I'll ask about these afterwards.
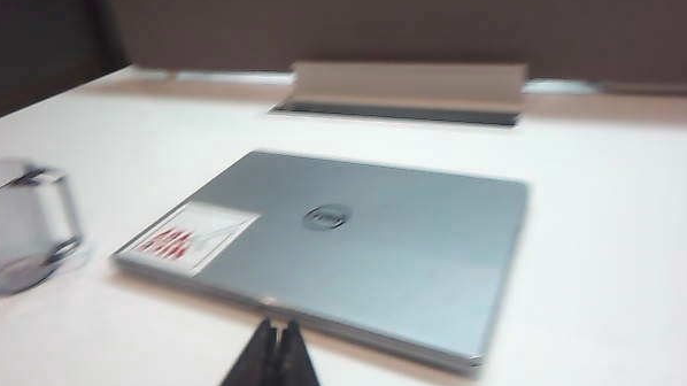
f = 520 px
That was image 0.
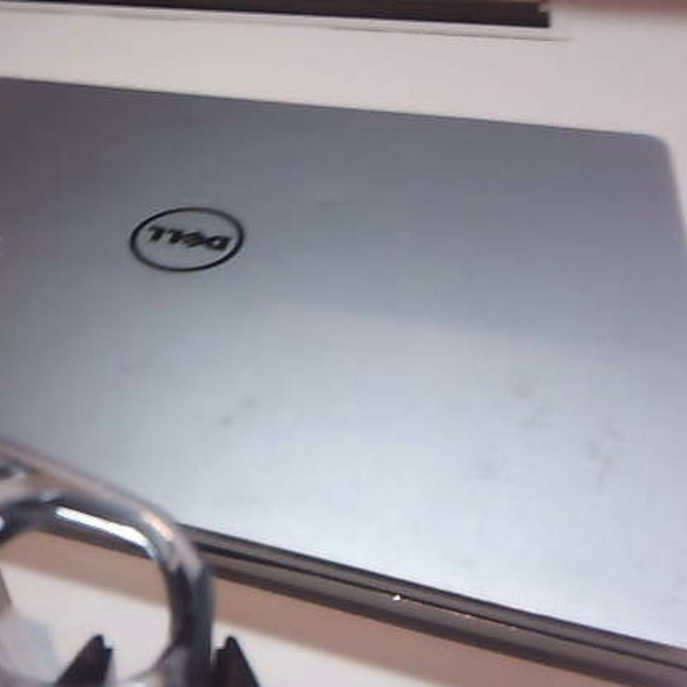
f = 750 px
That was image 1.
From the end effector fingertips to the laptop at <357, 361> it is 13 centimeters.
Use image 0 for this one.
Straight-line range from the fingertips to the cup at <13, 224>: 43 centimeters.
